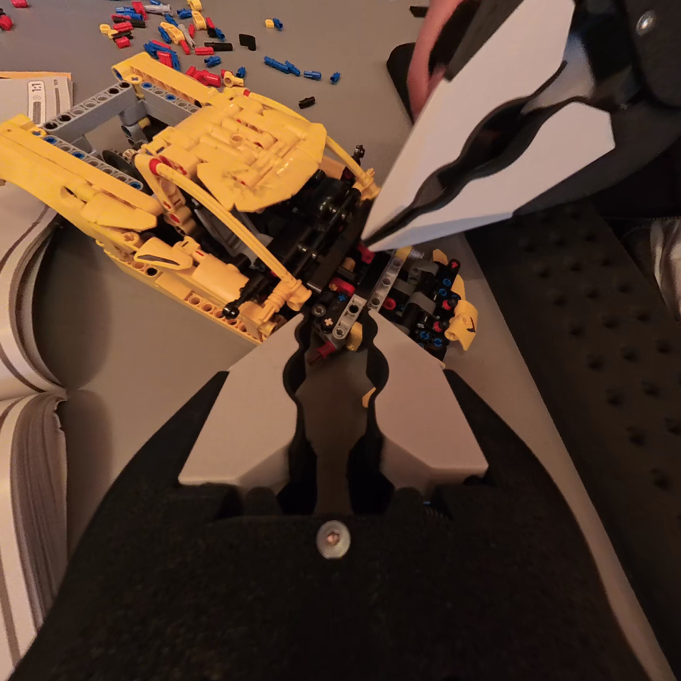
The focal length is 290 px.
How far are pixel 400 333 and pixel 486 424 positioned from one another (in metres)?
0.047

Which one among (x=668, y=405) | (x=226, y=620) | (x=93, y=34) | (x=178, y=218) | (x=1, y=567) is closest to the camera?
(x=226, y=620)

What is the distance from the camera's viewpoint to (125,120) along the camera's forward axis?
17.0cm

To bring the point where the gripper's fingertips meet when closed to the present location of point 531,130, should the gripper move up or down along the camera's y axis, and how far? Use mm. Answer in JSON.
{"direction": "up", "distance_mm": 68}

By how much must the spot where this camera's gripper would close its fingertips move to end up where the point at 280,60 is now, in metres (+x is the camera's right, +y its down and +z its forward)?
(-0.058, -0.253, 0.120)

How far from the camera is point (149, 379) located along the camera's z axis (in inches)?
5.76

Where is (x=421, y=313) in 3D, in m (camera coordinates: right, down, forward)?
(0.045, -0.015, 0.158)

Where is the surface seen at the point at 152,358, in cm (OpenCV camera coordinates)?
(-9.9, 0.9, 15.0)

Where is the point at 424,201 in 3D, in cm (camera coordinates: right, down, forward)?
(6.7, -11.0, 22.6)

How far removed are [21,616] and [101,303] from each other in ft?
0.427

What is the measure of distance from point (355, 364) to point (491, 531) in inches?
4.62

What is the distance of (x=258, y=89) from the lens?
0.821ft

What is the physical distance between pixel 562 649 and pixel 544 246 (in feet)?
0.736

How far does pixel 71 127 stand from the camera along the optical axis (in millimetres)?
147

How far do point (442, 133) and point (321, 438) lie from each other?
0.479ft

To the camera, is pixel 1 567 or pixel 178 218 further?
pixel 178 218

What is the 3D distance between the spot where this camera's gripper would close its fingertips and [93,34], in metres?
0.334

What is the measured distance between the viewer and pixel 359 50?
303 mm

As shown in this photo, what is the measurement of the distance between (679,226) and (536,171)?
22.9 centimetres

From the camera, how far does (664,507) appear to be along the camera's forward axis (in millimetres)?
142

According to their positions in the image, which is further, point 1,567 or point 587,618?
point 1,567

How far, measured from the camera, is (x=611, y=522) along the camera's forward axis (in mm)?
151

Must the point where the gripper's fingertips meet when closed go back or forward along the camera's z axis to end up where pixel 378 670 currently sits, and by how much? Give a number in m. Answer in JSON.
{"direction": "back", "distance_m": 0.116}

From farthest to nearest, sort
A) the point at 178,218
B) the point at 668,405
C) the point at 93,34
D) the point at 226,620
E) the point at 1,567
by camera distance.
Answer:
the point at 93,34 > the point at 668,405 > the point at 178,218 > the point at 1,567 > the point at 226,620

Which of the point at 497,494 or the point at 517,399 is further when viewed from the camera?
the point at 517,399

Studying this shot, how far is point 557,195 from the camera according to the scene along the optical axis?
0.394ft

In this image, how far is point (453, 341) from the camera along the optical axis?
0.605ft
